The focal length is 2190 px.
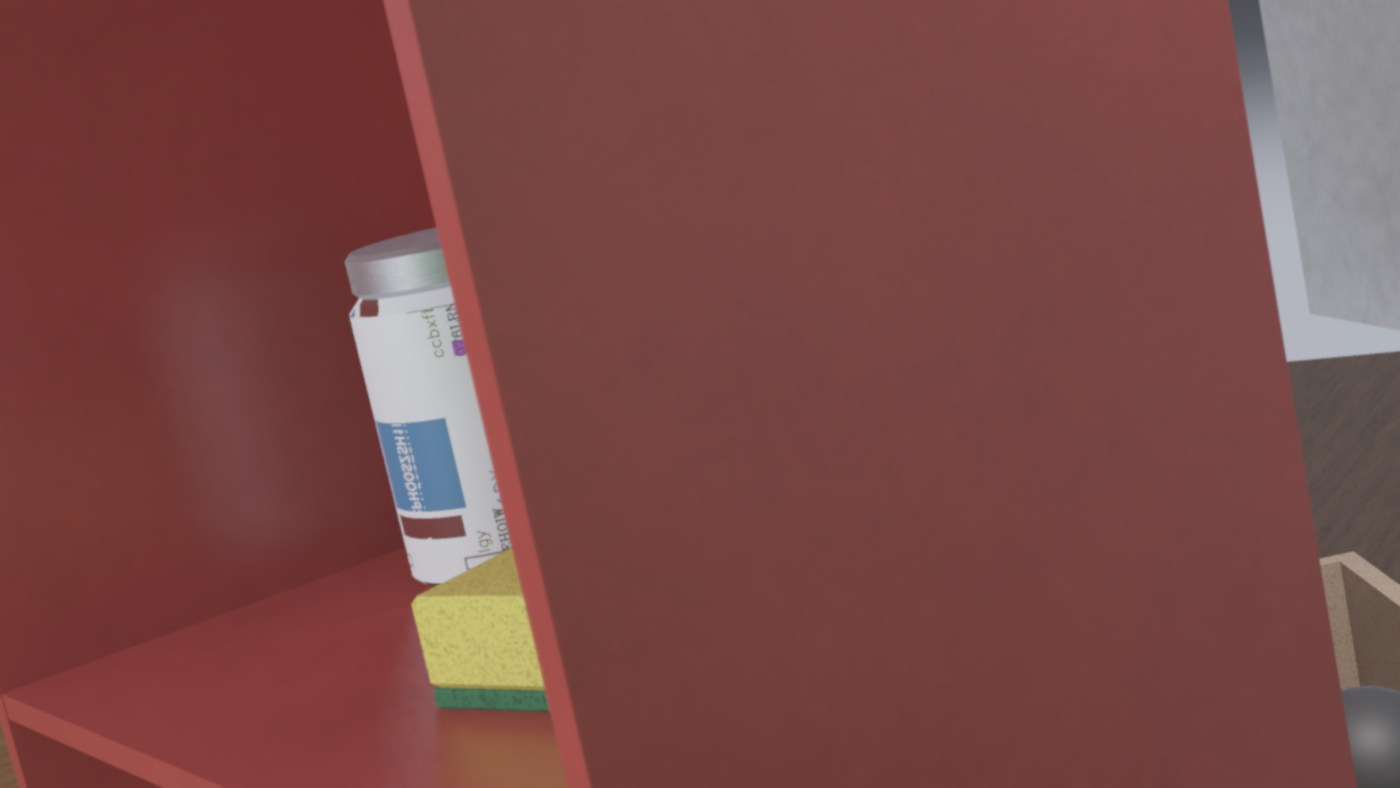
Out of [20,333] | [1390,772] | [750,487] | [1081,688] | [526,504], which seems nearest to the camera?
[526,504]

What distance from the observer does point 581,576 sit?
0.421 meters

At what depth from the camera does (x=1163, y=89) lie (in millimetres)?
512

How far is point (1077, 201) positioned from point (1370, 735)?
1.454 ft

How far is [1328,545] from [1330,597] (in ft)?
9.674

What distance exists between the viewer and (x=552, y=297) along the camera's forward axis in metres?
0.415

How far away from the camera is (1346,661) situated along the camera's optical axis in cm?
116.4

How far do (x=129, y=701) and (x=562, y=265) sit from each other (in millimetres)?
341

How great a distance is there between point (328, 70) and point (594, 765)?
440 millimetres

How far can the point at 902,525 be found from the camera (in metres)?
0.468

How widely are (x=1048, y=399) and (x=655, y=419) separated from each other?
108 millimetres

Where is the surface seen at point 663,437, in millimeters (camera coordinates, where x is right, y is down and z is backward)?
(-7, 9, -431)

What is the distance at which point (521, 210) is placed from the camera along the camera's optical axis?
411 mm

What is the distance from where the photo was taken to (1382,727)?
0.862 metres

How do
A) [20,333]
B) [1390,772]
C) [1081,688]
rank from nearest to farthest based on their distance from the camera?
[1081,688] → [20,333] → [1390,772]

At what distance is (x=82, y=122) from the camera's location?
29.48 inches

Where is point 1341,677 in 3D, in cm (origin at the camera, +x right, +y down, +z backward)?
(34.2, 15.1, -116.5)

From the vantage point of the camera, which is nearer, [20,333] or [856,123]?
[856,123]

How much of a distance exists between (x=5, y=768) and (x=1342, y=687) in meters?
0.743

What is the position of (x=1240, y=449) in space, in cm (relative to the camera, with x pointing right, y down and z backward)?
(13.1, 1.3, -53.1)

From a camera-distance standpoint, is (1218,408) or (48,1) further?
(48,1)

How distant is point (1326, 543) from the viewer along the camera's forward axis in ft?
13.126

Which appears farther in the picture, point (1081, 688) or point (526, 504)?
point (1081, 688)
